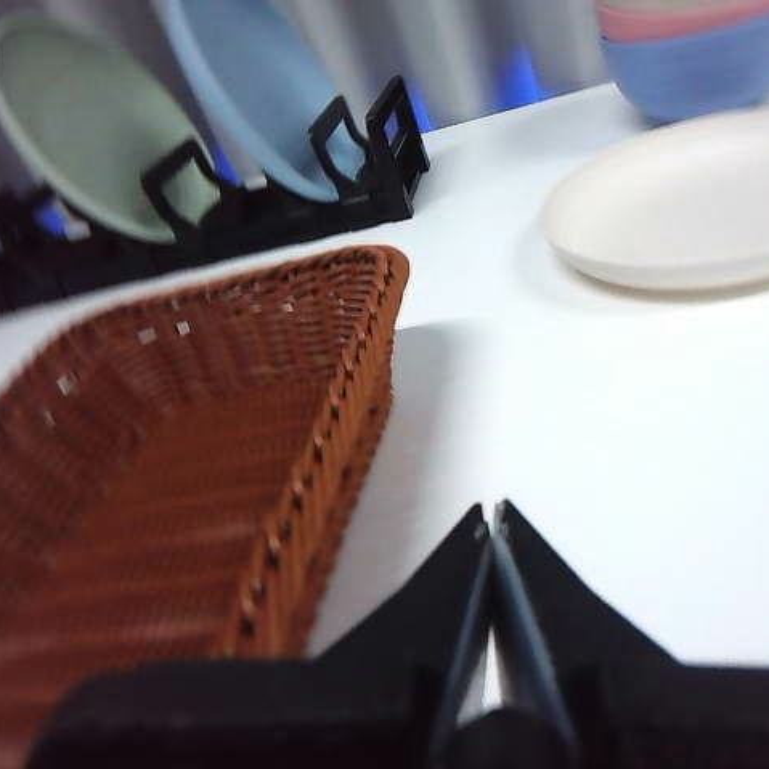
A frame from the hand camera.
[request] To aim at the white oval plate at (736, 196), where should the TCP go, across and up or down? Measure in centimetres. Use signs: + is right and up.
[reply] [14.6, 1.9]
[request] Side offset from my fingertips to the basket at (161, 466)? Measure in centimetres. Use signs: + is right.
[reply] -16.6
[request] How far forward until the jaws are level with the white oval plate? Measure in centimetres.
[reply] 34.3
